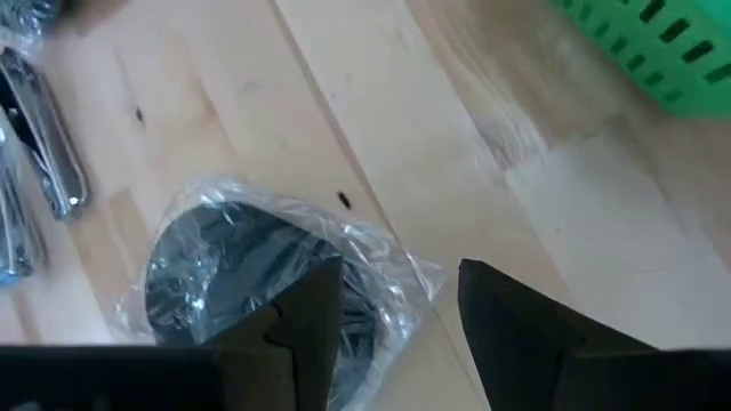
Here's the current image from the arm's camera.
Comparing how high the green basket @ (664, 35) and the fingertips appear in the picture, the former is higher.
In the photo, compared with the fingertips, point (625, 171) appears higher.
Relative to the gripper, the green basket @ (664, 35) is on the right.
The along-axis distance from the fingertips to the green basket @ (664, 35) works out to 0.2 in.
